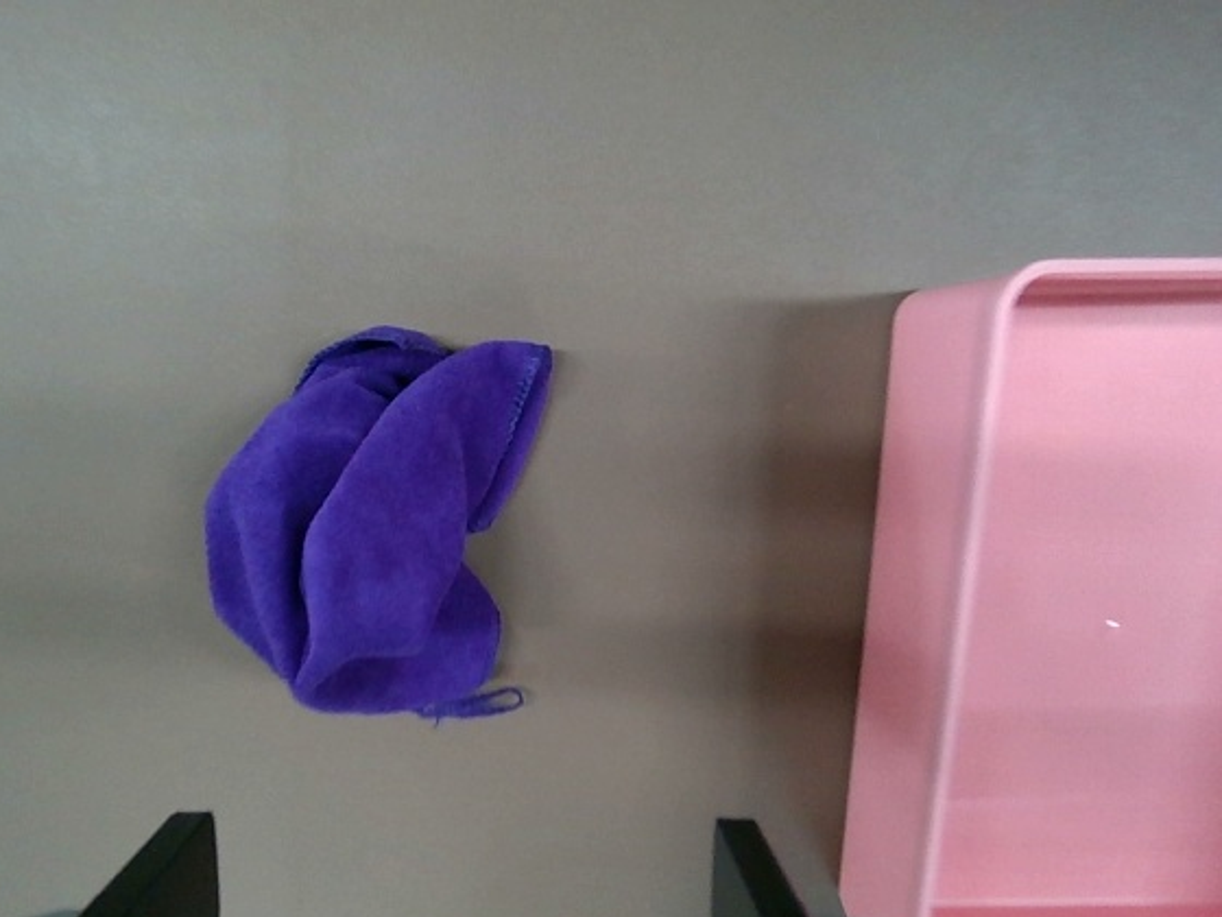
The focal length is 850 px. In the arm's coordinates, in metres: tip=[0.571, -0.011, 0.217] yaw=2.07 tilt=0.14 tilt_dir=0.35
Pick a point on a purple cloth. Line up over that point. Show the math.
Purple cloth: pixel (341, 511)
Spot straight below the gripper: (509, 539)
Error right in the picture ≈ -0.056 m
Error up in the picture ≈ 0.031 m
Picture right, in the arm's axes = (cos(yaw), sin(yaw)) = (cos(2.07), sin(2.07)) = (-0.479, 0.878)
Picture up, in the arm's axes = (-sin(yaw), cos(yaw)) = (-0.878, -0.479)
Move = error right × picture right + error up × picture up = -0.056 × (-0.479, 0.878) + 0.031 × (-0.878, -0.479) = (0.000, -0.064) m
Target = tip + move = (0.571, -0.011) + (0.000, -0.064) = (0.571, -0.075) m
Length of the move = √(0.000² + (-0.064)²) = 0.064 m
Lined up already (within 0.02 m)? 0.064 ≥ 0.02, so no
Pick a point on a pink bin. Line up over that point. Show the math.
Pink bin: pixel (1035, 787)
Spot straight below the gripper: (509, 539)
Error right in the picture ≈ 0.252 m
Error up in the picture ≈ -0.125 m
Picture right, in the arm's axes = (cos(yaw), sin(yaw)) = (cos(2.07), sin(2.07)) = (-0.479, 0.878)
Picture up, in the arm's axes = (-sin(yaw), cos(yaw)) = (-0.878, -0.479)
Move = error right × picture right + error up × picture up = 0.252 × (-0.479, 0.878) + (-0.125) × (-0.878, -0.479) = (-0.011, 0.281) m
Target = tip + move = (0.571, -0.011) + (-0.011, 0.281) = (0.560, 0.270) m
Length of the move = √((-0.011)² + 0.281²) = 0.281 m
Lined up already (within 0.02 m)? 0.281 ≥ 0.02, so no
